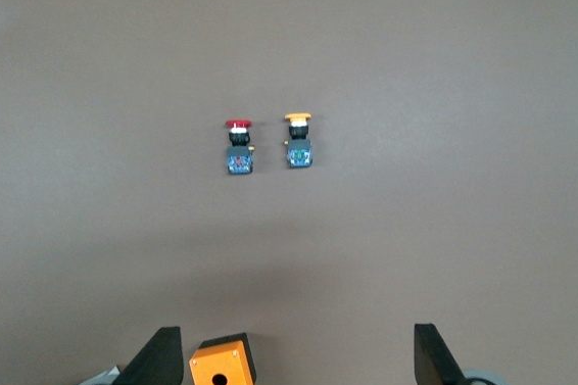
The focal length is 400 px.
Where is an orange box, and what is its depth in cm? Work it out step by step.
Pixel: (223, 370)
Edges: (193, 379), (253, 365)
Size in pixels = √((253 - 193)² + (379 - 365)²) = 62 px
True size ≈ 8.7 cm
Distance = focal length × true size / size in pixels = 400 × 8.7 / 62 = 56.1 cm
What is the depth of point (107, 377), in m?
0.60
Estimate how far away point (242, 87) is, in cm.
59.4
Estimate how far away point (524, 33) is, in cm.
59.0
